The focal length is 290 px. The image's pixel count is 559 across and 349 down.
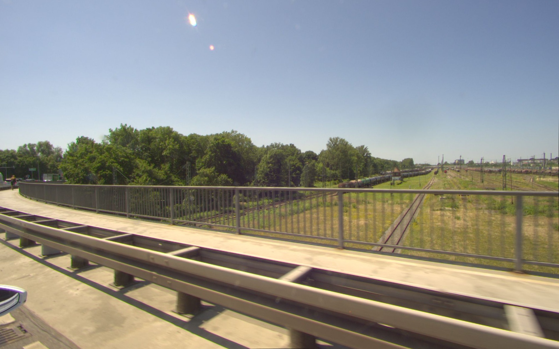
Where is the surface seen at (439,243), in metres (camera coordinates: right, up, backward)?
(19.95, -7.63, -35.80)

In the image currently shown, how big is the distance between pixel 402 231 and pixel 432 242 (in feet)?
30.2

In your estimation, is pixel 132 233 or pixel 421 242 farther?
pixel 421 242

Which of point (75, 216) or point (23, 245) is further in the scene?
point (75, 216)

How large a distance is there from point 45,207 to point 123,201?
6.42 m

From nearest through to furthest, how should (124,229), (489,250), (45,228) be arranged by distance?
(45,228) → (124,229) → (489,250)

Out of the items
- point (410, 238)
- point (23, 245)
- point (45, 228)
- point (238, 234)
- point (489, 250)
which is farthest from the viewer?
point (238, 234)

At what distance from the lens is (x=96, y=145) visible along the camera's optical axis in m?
70.1

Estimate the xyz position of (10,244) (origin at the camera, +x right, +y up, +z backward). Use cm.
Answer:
(-569, -132, -603)

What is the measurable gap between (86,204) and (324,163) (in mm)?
66894

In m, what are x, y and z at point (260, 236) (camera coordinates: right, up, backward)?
(-2.91, -8.01, -42.46)

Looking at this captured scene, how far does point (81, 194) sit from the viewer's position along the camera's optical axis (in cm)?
1133

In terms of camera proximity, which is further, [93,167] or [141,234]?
[93,167]

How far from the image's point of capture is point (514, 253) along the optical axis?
103 ft

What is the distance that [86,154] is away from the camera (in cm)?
6864

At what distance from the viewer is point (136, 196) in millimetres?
8499

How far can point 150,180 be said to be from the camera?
7100 centimetres

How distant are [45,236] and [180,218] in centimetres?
313

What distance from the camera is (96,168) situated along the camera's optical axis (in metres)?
63.4

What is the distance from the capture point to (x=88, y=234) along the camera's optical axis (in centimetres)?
451

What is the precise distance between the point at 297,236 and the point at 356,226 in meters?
11.3

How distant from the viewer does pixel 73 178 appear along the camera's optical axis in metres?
60.1

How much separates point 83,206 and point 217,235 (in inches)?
1205
